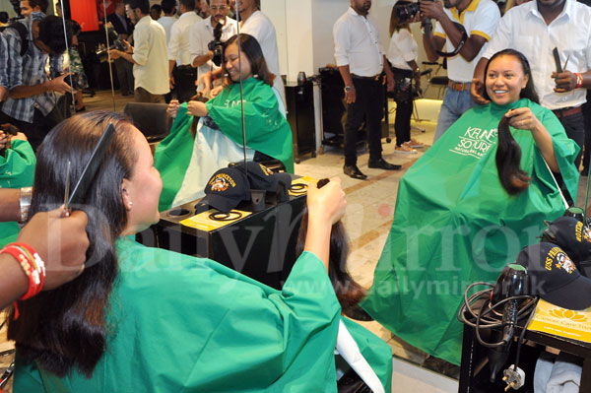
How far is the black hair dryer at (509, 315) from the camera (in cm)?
140.0
